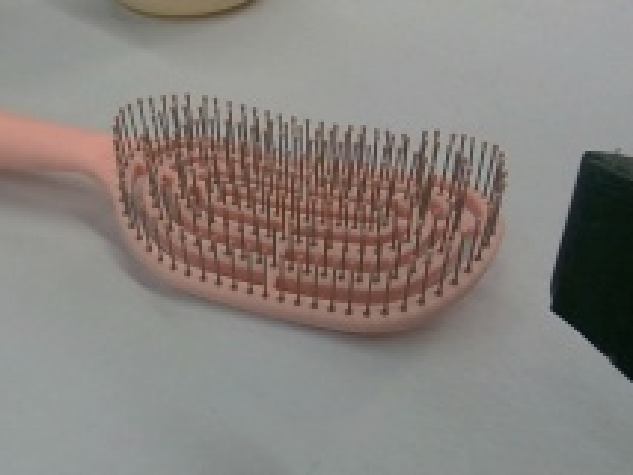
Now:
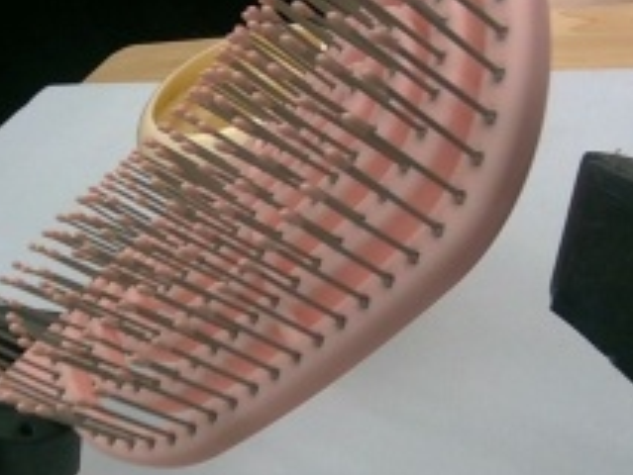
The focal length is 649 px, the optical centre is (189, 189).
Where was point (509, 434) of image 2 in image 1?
[264, 97]
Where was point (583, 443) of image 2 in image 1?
[310, 108]
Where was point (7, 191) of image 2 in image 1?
out of view
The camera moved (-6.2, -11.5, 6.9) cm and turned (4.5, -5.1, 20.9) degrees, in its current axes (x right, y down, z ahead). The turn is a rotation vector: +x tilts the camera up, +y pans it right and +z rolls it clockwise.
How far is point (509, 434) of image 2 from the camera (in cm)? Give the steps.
Same point in image 1: (264, 97)
Lens distortion: small
Without the rotation = (264, 97) rotated by (-4.5, 5.1, -20.9) degrees = (292, 116)
Parallax in y = 116 − 434 = -318 px
Pixels from centre = 116 − 189 = -73 px
Depth = (focal length × move down − pixels from centre × move ahead) / parallax = (649 × (-11.5) − (-73) × 6.9) / (-318) = (-7463.5 − (-503.7)) / (-318) = -6959.8 / (-318) = 21.9 cm
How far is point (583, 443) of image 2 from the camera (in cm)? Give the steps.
Same point in image 1: (310, 108)
Lens distortion: small
Without the rotation = (310, 108) rotated by (-4.5, 5.1, -20.9) degrees = (340, 109)
Parallax in y = 109 − 443 = -334 px
Pixels from centre = 109 − 189 = -80 px
Depth = (focal length × move down − pixels from centre × move ahead) / parallax = (649 × (-11.5) − (-80) × 6.9) / (-334) = (-7463.5 − (-552)) / (-334) = -6911.5 / (-334) = 20.7 cm
